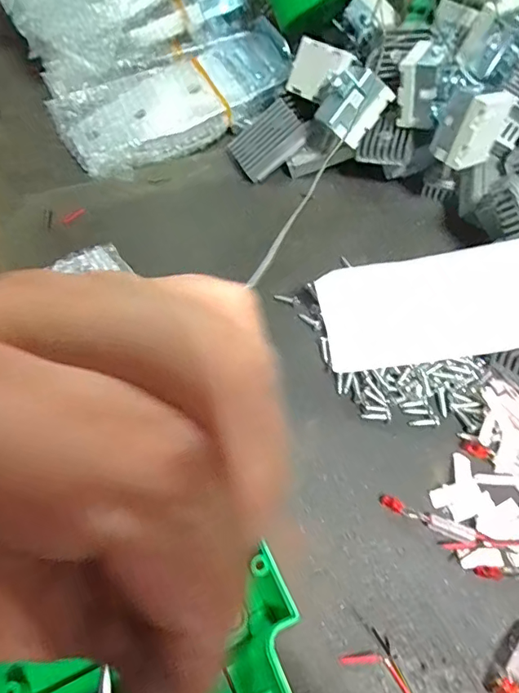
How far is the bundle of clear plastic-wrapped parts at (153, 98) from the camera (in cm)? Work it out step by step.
Endpoints: (64, 144), (291, 57)
Physical size ≈ 16.7 cm
Size in pixels = √((291 - 64)² + (144 - 57)²) = 243 px
Focal length ≈ 480 px
Depth = focal length · physical size / size in pixels = 480 · 16.7 / 243 = 33.0 cm
